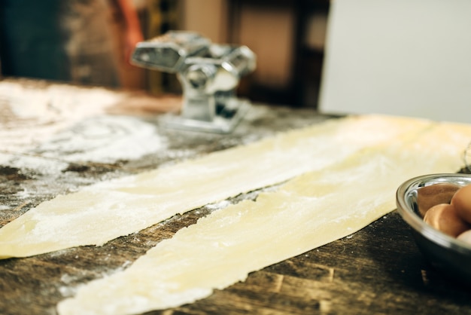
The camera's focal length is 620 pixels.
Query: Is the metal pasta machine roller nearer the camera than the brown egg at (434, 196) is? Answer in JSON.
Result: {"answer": false}
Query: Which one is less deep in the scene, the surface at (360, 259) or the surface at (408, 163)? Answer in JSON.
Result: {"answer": "surface at (360, 259)"}
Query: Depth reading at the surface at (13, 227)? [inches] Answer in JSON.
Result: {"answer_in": 28.5}
